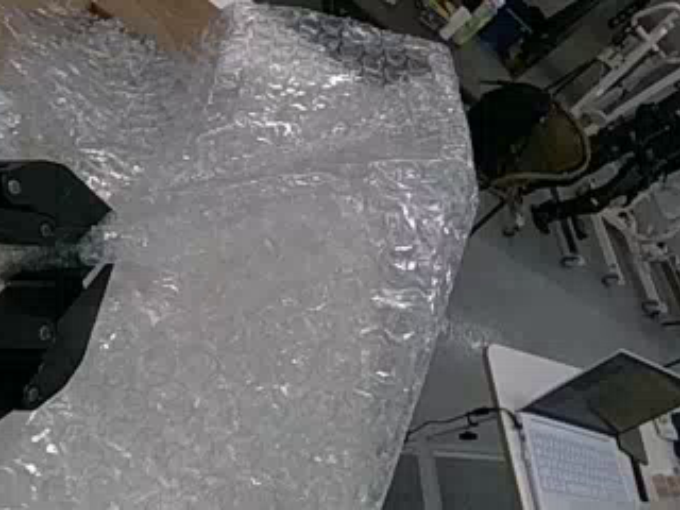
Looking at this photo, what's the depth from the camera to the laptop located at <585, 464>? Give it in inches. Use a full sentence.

The laptop located at <585, 464> appears at a camera distance of 39.6 in.

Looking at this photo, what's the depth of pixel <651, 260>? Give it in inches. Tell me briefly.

Pixel <651, 260> appears at a camera distance of 167.6 in.

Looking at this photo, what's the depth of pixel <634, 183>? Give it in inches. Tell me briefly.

Pixel <634, 183> appears at a camera distance of 112.9 in.

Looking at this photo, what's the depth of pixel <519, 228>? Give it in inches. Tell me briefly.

Pixel <519, 228> appears at a camera distance of 113.2 in.

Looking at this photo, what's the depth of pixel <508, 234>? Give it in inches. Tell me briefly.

Pixel <508, 234> appears at a camera distance of 113.9 in.

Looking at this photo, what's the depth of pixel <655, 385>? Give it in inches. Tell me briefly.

Pixel <655, 385> appears at a camera distance of 36.3 in.

